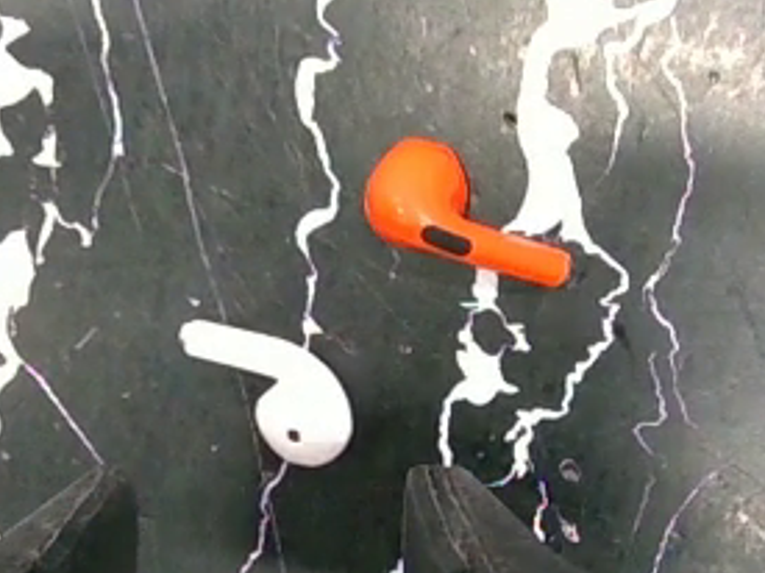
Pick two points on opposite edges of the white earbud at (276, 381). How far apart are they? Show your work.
True size: about 2.8 cm
Edge pixels: (229, 326), (338, 452)
Size in the image = sqrt((338 - 229)^2 + (452 - 326)^2) = 167 px
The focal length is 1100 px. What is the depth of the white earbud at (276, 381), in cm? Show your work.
Distance from the camera = focal length * true size / size in the image = 1100 * 2.8 / 167 = 18.4 cm
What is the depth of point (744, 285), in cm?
16.4
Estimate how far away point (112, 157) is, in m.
0.19
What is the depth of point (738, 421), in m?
0.17
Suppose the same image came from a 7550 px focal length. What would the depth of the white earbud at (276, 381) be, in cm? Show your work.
Distance from the camera = focal length * true size / size in the image = 7550 * 2.8 / 167 = 126.6 cm
